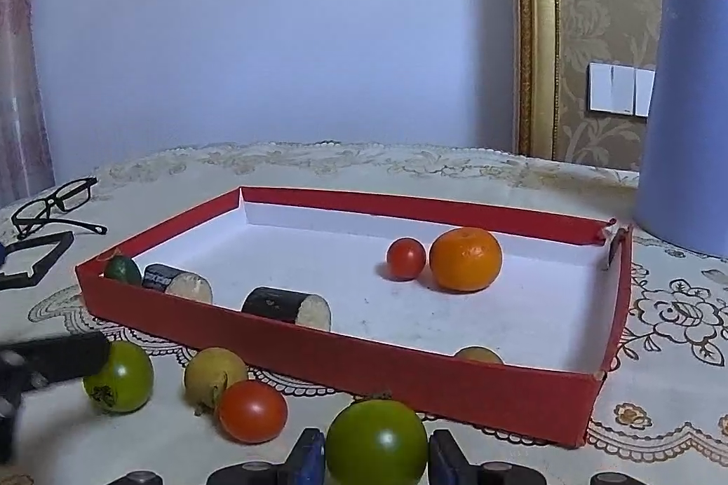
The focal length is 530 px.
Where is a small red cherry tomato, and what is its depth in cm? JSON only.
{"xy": [405, 258], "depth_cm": 33.0}
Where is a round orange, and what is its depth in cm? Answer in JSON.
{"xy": [466, 260], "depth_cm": 30.7}
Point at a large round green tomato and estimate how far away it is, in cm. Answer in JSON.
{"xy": [376, 453], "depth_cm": 13.0}
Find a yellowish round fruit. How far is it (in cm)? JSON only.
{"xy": [214, 376], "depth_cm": 21.8}
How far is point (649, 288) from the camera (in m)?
0.324
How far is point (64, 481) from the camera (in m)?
0.187
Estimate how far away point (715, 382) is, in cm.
22.6
